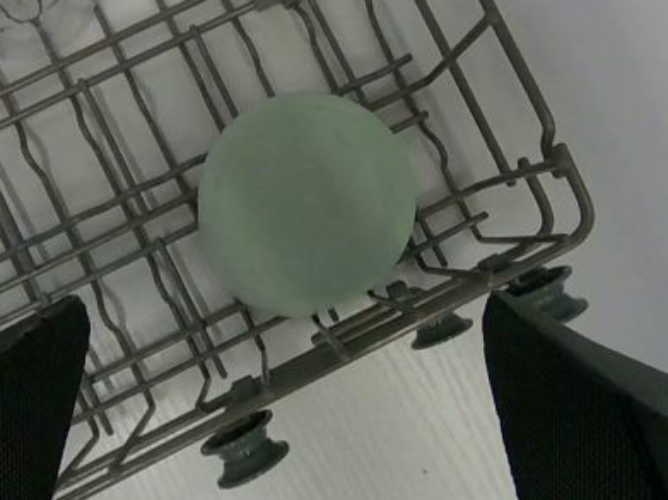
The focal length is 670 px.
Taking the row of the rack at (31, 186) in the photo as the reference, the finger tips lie below it.
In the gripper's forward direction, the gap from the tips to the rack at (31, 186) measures 13.6 cm.
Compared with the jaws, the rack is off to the left.
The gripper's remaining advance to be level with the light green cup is 4.3 cm.
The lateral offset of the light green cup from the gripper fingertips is 0.8 cm to the right.
